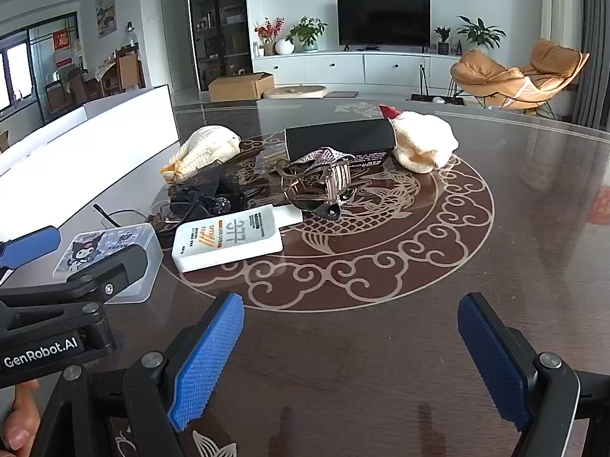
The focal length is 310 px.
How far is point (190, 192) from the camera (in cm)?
25.6
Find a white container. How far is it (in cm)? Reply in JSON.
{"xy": [87, 248], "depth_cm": 18.2}
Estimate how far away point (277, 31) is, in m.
2.845
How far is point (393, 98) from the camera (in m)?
2.662
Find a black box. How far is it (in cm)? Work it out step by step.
Position in the image: (369, 140)
Endpoints: (287, 150), (395, 140)
Span in the image = √((395 - 287)² + (150 - 140)²) = 108 px
Real span ≈ 10.3 cm
Depth = focal length · real span / span in the image = 310 · 10.3 / 108 = 29.6 cm
